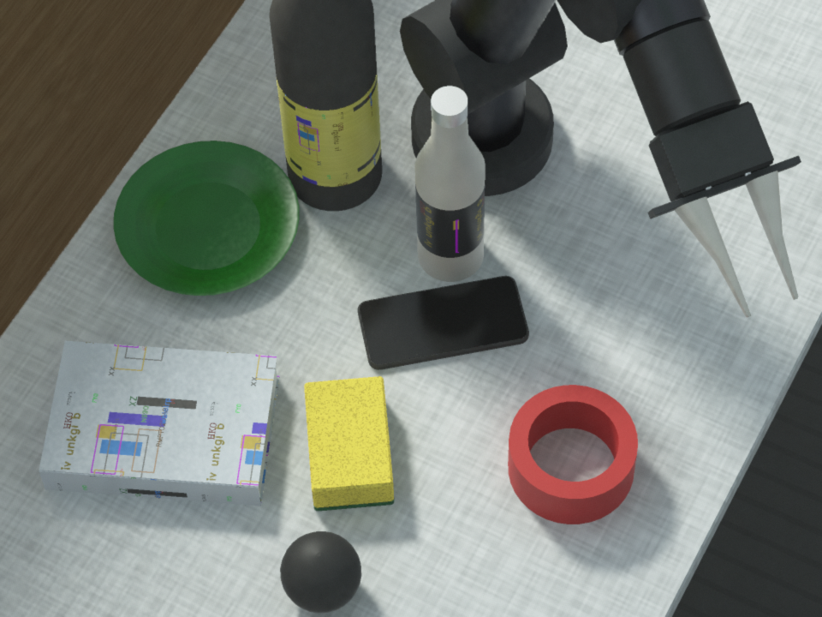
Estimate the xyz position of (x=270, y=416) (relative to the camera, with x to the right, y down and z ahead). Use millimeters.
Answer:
(-122, 94, 1938)

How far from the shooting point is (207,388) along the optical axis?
1.924 m

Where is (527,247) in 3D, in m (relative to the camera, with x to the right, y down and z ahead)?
(0.105, -0.056, 2.034)

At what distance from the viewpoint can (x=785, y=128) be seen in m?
2.097

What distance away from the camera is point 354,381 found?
1919mm

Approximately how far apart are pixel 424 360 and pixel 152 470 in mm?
260

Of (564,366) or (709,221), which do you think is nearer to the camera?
(709,221)

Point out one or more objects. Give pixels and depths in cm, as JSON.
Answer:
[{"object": "book", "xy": [160, 423], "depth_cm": 190.7}]

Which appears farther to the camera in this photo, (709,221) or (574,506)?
(574,506)

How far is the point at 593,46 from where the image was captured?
2.151 meters

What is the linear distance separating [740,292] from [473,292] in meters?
0.323

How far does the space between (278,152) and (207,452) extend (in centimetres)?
33.9

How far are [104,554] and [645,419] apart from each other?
47.6 cm

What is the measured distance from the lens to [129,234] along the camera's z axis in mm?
2032

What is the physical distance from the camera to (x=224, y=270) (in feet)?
6.624

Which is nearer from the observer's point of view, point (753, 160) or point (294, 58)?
point (753, 160)

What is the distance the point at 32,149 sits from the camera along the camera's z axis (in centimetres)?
242.0

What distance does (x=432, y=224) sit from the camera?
194.4 cm
